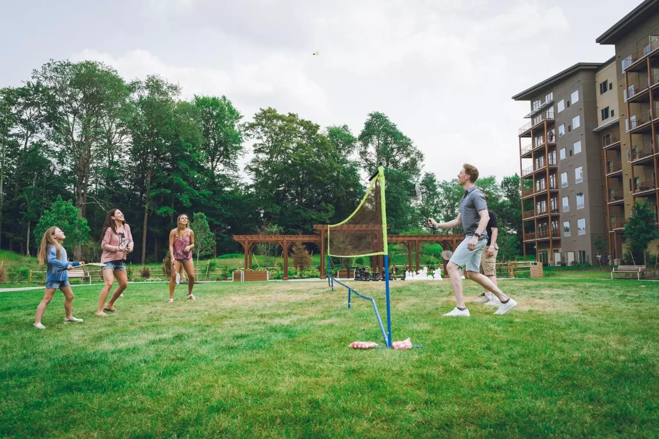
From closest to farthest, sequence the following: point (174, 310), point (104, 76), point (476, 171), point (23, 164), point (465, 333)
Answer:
point (465, 333) → point (476, 171) → point (174, 310) → point (104, 76) → point (23, 164)

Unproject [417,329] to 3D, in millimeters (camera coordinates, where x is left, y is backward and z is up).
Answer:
(-1182, -5703, -1479)

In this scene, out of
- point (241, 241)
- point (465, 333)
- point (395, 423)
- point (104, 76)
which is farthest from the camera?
point (104, 76)

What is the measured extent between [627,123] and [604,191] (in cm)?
793

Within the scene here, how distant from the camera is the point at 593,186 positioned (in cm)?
4106

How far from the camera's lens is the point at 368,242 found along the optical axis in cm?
798

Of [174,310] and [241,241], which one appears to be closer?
[174,310]

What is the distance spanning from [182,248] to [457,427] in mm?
9072

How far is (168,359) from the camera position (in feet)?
14.3

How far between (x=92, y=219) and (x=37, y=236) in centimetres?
1669

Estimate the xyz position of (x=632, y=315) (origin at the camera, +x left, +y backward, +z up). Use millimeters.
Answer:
(-4777, -6672, -1517)

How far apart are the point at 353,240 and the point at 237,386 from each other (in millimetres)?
6500

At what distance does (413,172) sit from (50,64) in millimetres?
40187

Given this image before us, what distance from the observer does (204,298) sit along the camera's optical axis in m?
11.4

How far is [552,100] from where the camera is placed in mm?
45938

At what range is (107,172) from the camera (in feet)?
143

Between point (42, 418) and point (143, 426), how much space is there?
29.8 inches

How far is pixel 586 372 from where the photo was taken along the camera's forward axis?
3.55m

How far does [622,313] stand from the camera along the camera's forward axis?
6.96m

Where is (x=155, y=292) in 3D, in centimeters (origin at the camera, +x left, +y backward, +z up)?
(581, -1416, -246)

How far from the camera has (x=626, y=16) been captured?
112 feet

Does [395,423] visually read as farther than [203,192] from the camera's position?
No

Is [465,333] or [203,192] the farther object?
[203,192]
